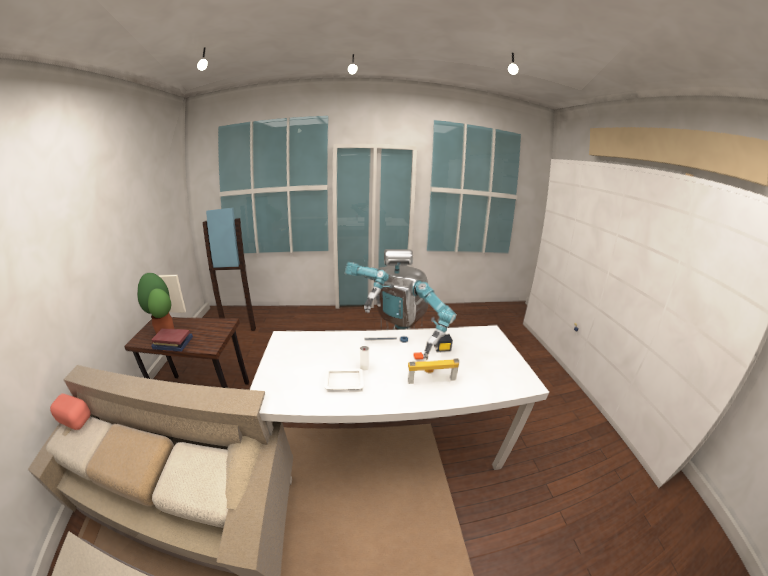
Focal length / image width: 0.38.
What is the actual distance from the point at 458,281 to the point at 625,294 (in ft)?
8.379

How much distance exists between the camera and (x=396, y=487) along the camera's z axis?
5.504 feet

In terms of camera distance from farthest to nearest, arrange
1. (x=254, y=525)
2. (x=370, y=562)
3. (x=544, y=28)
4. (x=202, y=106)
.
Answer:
(x=202, y=106), (x=544, y=28), (x=370, y=562), (x=254, y=525)

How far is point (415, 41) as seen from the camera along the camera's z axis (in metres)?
1.939

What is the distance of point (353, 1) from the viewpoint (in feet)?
4.205

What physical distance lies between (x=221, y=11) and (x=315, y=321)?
3573 millimetres

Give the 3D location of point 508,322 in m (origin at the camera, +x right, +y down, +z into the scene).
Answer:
(1.783, 0.494, 3.907)

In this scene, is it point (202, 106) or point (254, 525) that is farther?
point (202, 106)

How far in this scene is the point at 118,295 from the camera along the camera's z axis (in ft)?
6.829

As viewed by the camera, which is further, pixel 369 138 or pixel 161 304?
pixel 369 138

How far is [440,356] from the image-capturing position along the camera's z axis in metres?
1.804

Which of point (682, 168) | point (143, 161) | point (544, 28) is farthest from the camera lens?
point (143, 161)

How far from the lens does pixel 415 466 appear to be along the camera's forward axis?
6.054 feet

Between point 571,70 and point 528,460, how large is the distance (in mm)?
3537

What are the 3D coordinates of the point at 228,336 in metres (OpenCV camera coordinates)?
(-1.265, 0.395, 2.126)

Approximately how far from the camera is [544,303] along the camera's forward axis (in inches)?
131.55

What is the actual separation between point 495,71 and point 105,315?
15.454 feet

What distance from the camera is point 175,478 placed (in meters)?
0.984

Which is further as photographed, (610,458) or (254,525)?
(610,458)

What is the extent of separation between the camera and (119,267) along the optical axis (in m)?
2.095

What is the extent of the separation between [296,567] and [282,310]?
3.391 meters

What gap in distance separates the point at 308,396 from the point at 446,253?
3181mm

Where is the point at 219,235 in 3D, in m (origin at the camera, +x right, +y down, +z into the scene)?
(-1.875, -0.598, 2.933)
